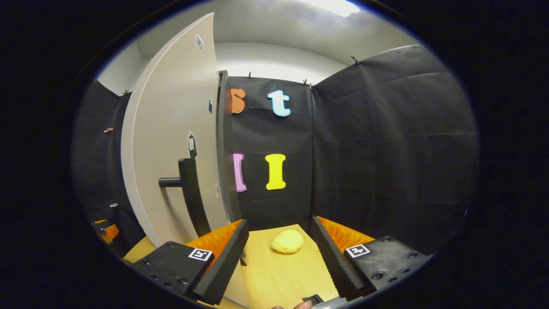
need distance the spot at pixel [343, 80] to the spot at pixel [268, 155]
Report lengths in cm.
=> I get 79.3cm.
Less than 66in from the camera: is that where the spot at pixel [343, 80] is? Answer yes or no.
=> Yes
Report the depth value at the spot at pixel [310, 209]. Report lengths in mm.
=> About 1062mm from the camera.
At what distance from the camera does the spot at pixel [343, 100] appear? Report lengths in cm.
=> The depth is 73.6cm.
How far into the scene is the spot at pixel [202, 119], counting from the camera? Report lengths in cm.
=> Looks like 24.3cm.
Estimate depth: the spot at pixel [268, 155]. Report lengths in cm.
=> Roughly 95.5cm.
